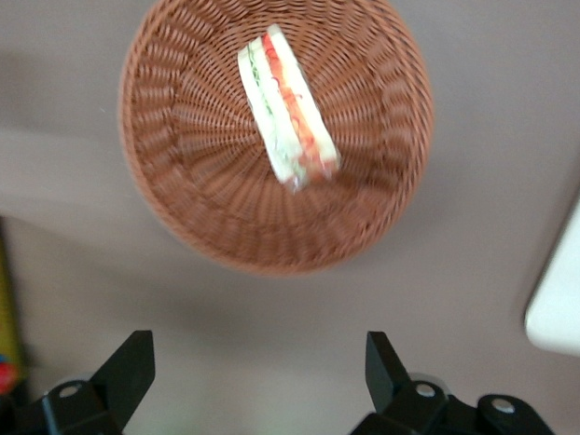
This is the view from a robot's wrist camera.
Operator: Give me the direct distance from the cream tray seen at (559, 301) to the surface at (207, 194). Tell me briefly.
Robot: They're about 16.8 inches apart.
Operator: What's the depth of the round reddish-brown wicker basket seen at (176, 179) in this frame? Tell me briefly.
Robot: Close to 15.4 inches.
Operator: Give me the depth of the surface at (444, 338). Tell me briefly.
Robot: It's roughly 17.8 inches from the lens.
Operator: What's the distance to the sandwich seen at (285, 108) from the camera position? Tell me briefly.
Robot: Estimated at 11.1 inches.
Operator: How far is the surface at (330, 347) beyond the surface at (202, 228) as seen from the camera? Tell me briefly.
Robot: About 3.1 inches further away.
Operator: How far into the scene is the surface at (374, 216), counting from the camera? Tell me briefly.
Robot: Around 14.3 inches.
Operator: Quick one: depth of the cream tray seen at (559, 301)? Tell me briefly.
Robot: Somewhere near 16.5 inches.
